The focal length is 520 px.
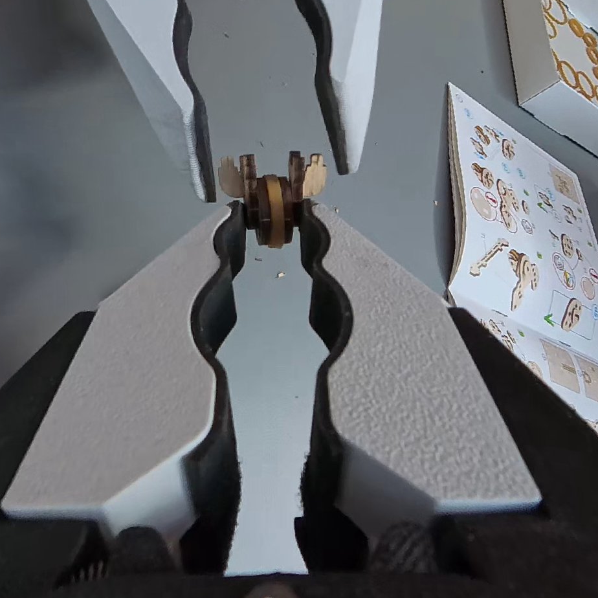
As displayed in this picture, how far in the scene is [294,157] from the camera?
13.9 centimetres

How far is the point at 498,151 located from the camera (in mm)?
343

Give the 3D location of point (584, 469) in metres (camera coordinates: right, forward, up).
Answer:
(0.037, 0.071, -0.021)

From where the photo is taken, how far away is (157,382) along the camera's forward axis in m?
0.081

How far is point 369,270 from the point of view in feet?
0.347

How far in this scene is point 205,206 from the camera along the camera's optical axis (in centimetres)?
20.8

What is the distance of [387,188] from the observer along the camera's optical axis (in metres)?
0.276

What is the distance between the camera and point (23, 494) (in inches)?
2.61

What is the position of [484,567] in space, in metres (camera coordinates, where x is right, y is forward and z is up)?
(0.020, 0.061, -0.029)

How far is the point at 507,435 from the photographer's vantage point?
75 millimetres

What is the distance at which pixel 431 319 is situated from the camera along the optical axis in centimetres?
9.5
